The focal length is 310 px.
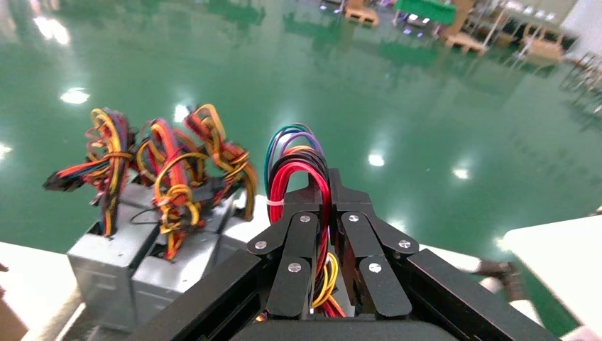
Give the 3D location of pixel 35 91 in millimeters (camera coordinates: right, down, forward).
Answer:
(-1720, -526, 1973)

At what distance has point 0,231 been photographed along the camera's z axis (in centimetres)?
127.8

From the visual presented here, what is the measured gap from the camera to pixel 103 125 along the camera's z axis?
371 mm

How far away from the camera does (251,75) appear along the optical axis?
253.0cm

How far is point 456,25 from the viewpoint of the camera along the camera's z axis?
382.6 cm

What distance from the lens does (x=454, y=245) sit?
61.18 inches

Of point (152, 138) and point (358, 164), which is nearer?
point (152, 138)

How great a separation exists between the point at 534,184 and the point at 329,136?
1.446 m

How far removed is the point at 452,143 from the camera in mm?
2247

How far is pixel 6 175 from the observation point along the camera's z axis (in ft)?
4.871

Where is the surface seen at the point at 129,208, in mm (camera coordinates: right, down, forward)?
(-201, 40, 357)

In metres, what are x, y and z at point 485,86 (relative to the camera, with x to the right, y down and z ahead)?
(1.895, -0.911, 3.199)

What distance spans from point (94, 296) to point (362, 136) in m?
1.904

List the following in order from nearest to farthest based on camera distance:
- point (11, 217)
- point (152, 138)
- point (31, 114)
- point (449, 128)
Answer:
point (152, 138)
point (11, 217)
point (31, 114)
point (449, 128)

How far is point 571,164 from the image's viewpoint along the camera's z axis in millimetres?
2403

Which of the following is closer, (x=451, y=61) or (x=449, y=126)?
(x=449, y=126)

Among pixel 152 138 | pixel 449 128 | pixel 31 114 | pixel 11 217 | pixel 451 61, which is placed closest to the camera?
pixel 152 138

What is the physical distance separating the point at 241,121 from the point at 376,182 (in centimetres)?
96.2

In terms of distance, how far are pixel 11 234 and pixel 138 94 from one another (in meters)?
1.201

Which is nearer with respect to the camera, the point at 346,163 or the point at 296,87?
the point at 346,163

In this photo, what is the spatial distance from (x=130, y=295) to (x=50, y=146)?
1.823m

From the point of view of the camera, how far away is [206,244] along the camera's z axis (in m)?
0.347

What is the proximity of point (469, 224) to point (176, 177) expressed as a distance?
5.685 ft
